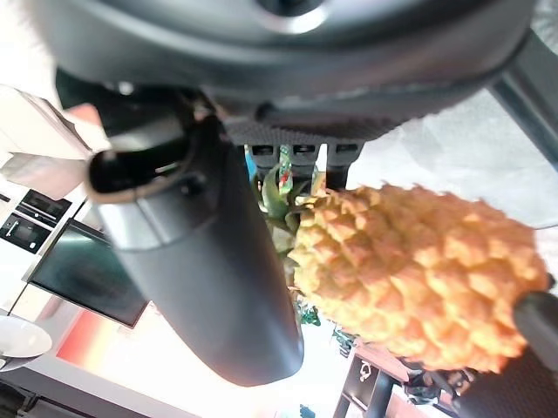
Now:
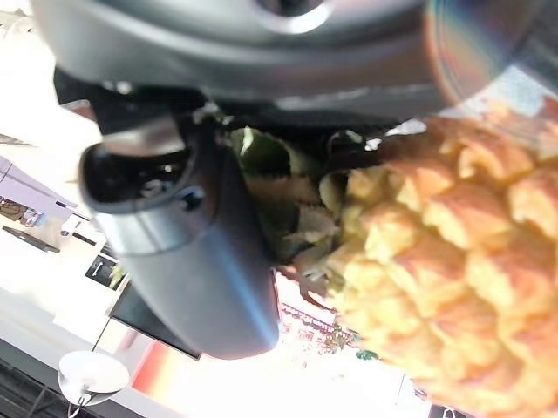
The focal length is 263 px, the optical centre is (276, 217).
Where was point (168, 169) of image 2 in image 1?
moved
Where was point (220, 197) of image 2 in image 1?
on the gripper
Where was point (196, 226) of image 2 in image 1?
moved
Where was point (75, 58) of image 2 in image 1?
on the gripper
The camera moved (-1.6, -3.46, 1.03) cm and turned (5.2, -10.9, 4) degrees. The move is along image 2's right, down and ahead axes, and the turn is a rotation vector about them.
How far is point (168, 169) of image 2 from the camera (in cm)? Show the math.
Same point in image 1: it moved, so can't triangulate
Depth by eye ≈ 6.1 cm
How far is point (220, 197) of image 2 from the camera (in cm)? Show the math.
Same point in image 1: it moves with the camera, so can't triangulate
Depth by eye ≈ 6.3 cm
